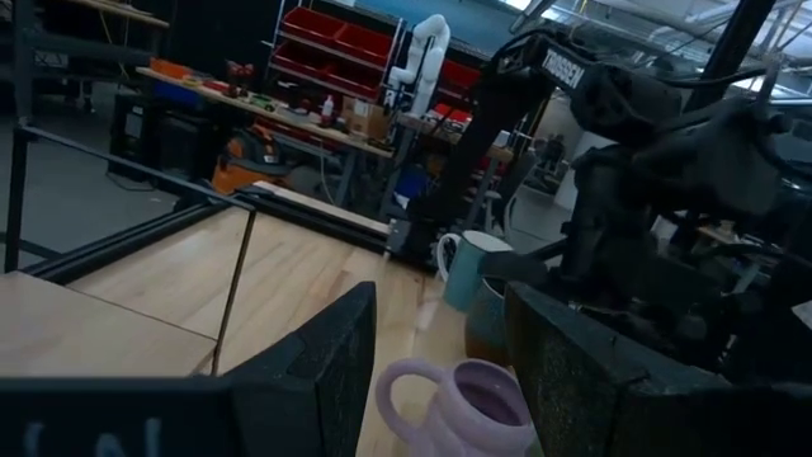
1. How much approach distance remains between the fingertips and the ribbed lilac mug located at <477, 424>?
0.145 m
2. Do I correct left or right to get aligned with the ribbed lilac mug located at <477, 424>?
right
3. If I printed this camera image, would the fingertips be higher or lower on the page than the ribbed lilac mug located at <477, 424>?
higher
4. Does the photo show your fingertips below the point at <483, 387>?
no
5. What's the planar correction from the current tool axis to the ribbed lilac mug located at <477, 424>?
0.041 m right, 0.186 m down
